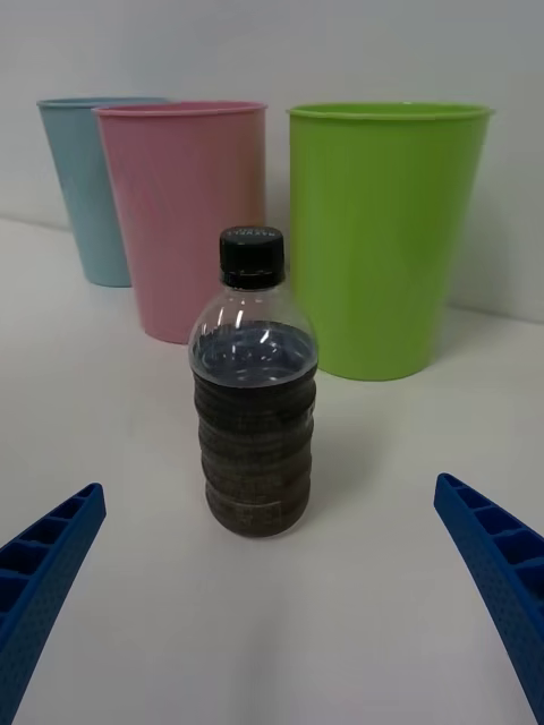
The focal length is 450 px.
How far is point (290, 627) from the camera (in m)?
0.235
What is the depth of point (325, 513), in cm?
29.7
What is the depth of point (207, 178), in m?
0.396
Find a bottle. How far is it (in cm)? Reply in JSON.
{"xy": [253, 392], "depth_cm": 21.6}
